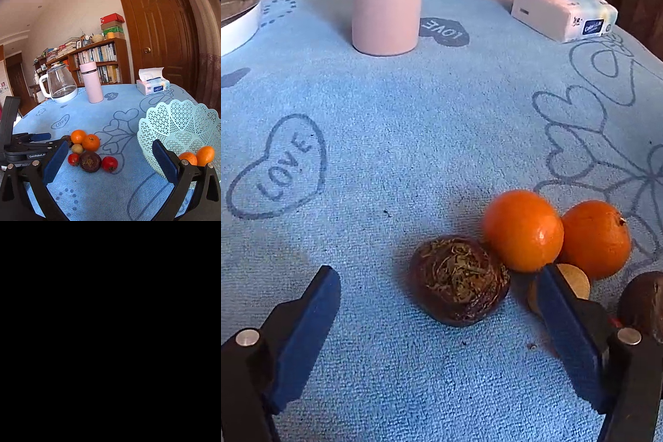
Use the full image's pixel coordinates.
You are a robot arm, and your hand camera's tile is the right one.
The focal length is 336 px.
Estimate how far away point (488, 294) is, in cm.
12.7
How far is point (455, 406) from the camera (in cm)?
10.9
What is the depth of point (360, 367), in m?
0.116
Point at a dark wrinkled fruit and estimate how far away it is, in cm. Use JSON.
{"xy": [460, 287], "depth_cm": 12.5}
